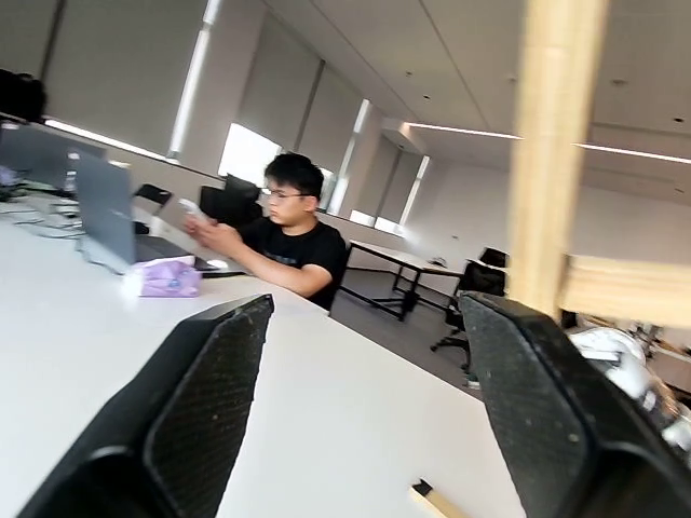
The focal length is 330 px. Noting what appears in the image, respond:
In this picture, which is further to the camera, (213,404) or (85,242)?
(85,242)

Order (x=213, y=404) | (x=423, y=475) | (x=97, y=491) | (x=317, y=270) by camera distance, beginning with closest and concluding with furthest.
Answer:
(x=97, y=491)
(x=213, y=404)
(x=423, y=475)
(x=317, y=270)

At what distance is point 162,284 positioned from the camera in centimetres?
70.1

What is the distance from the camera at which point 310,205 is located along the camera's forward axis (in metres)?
1.184

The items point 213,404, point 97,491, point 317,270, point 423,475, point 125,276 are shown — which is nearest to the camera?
point 97,491

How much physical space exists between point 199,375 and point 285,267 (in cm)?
104.3

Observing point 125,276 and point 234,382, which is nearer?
point 234,382

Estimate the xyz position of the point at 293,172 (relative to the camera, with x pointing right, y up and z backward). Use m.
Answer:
(-0.223, 0.378, -1.139)

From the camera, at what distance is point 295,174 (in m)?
1.138

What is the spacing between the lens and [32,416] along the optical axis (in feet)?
1.068

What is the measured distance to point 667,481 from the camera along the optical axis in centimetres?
4.1

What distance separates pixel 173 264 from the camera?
72.4 cm

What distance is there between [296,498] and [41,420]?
0.267 m

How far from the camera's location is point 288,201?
1156mm

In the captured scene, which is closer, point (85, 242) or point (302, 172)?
point (85, 242)

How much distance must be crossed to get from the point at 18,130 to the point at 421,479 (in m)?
1.695

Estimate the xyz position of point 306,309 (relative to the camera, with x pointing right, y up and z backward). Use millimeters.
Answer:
(-146, -82, -932)

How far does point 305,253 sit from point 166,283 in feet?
1.824

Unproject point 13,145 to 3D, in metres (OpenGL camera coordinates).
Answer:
(-1.229, 0.485, -1.153)

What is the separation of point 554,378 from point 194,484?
0.216ft

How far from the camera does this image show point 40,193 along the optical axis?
3.833ft

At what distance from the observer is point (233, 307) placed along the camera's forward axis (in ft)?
0.269
